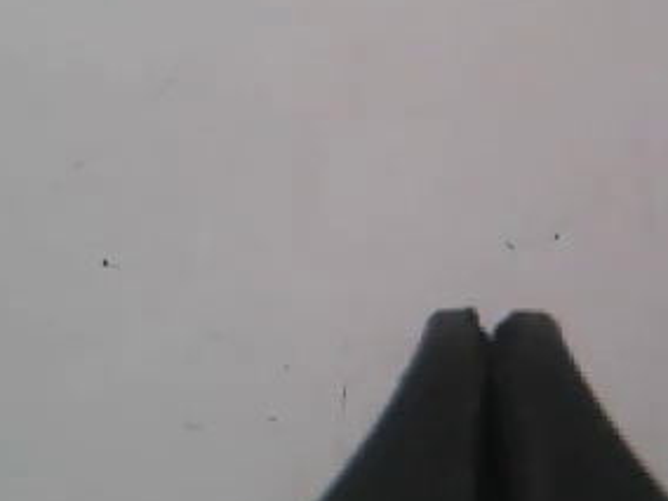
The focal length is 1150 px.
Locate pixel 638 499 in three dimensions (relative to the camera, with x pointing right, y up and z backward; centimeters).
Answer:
(2.1, -1.7, -8.3)

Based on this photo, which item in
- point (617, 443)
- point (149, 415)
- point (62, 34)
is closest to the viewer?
point (617, 443)

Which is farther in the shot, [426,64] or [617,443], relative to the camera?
[426,64]

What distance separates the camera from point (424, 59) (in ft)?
1.169

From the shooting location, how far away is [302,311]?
289mm

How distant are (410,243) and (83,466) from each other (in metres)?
0.099

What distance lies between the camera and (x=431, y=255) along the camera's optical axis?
0.308m

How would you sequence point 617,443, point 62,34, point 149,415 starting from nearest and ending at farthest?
point 617,443
point 149,415
point 62,34

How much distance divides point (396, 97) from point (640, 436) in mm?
121

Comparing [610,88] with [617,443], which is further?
[610,88]

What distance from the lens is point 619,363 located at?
29.9 centimetres

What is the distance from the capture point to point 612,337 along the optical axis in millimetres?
304

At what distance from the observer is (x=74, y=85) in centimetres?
31.9

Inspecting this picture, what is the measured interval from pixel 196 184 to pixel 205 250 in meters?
0.021

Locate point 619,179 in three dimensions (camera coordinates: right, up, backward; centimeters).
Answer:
(8.6, 2.0, -34.2)

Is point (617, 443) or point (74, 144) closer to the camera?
point (617, 443)

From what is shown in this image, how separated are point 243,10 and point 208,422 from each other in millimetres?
139

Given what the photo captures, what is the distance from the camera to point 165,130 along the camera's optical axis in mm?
316

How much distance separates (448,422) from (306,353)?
0.189 metres

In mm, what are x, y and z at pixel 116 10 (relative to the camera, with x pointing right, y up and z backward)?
(-63, 70, -340)

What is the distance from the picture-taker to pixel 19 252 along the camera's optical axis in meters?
0.284

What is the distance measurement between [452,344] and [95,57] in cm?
23.9

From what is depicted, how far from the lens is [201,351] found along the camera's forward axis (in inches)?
10.90
